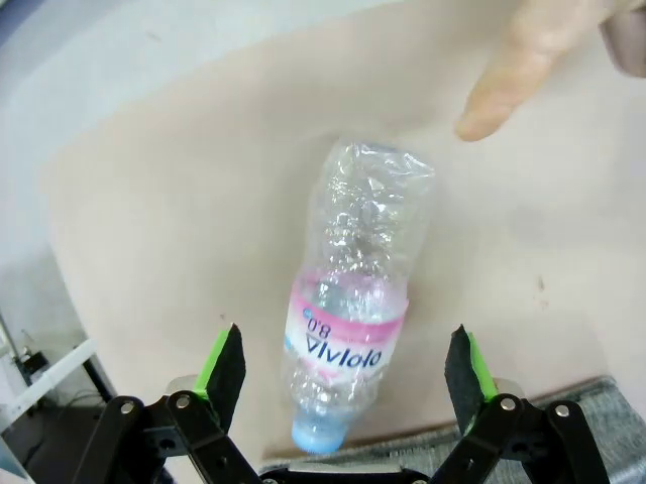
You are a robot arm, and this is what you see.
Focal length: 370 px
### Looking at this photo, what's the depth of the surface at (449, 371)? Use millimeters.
roughly 135 millimeters

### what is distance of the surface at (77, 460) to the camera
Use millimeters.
roughly 945 millimeters

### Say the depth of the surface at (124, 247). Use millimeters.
roughly 214 millimeters

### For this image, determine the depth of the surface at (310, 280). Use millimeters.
roughly 157 millimeters

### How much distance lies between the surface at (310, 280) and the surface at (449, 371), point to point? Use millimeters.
roughly 70 millimeters

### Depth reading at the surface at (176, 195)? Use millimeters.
roughly 200 millimeters

